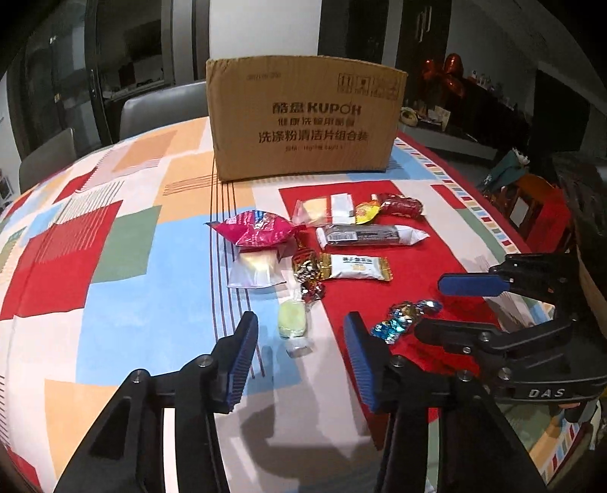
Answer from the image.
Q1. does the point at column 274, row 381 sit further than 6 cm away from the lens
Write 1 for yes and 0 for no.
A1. 1

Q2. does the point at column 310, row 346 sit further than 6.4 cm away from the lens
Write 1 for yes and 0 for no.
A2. 1

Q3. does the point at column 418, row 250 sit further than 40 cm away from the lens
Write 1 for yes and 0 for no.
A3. 0

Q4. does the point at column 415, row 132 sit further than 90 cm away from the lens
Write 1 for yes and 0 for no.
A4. 1

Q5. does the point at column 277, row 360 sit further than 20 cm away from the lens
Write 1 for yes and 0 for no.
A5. 0

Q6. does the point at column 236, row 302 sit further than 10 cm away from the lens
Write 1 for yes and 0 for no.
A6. 1

